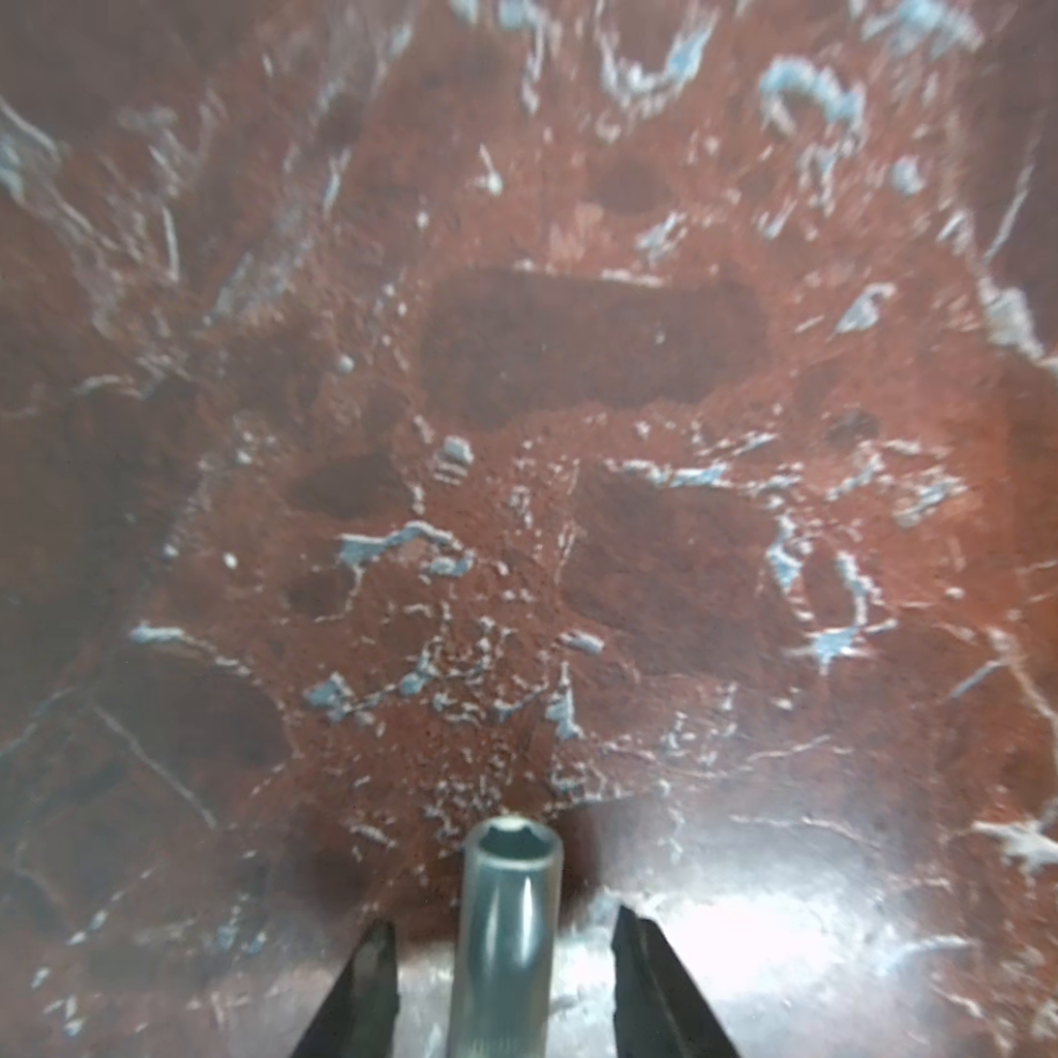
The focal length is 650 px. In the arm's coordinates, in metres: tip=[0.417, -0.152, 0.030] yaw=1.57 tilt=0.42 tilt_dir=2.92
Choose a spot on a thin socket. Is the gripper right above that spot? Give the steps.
Thin socket: pixel (514, 849)
Going straight down, the gripper lands at: (510, 946)
Gap right in the picture ≈ 0.001 m
Gap up in the picture ≈ 0.013 m
Picture right, in the arm's axes = (cos(yaw), sin(yaw)) = (cos(1.57), sin(1.57)) = (0.001, 1.000)
Picture up, in the arm's axes = (-sin(yaw), cos(yaw)) = (-1.000, 0.001)
Move = gap right · picture right + gap up · picture up = 0.001 · (0.001, 1.000) + 0.013 · (-1.000, 0.001) = (-0.013, 0.001) m
New position = tip + move = (0.417, -0.152) + (-0.013, 0.001) = (0.404, -0.151) m
Length of the move = √((-0.013)² + 0.001²) = 0.013 m
Lined up (within 0.02 m)? 0.013 < 0.02, so yes
